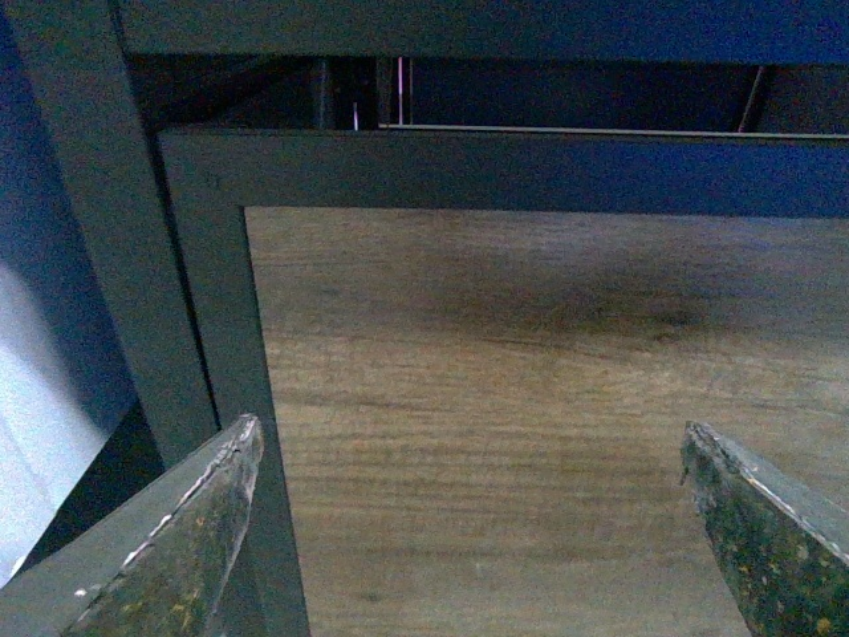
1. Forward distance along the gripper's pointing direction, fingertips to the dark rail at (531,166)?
about 10.6 cm
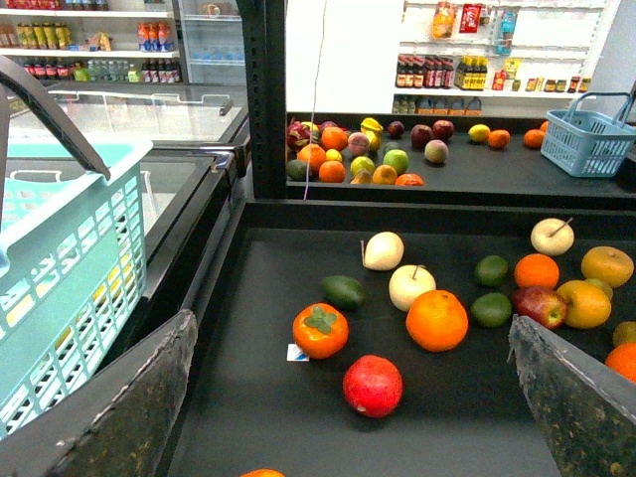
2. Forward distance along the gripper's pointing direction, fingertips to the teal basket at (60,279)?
about 17.8 cm
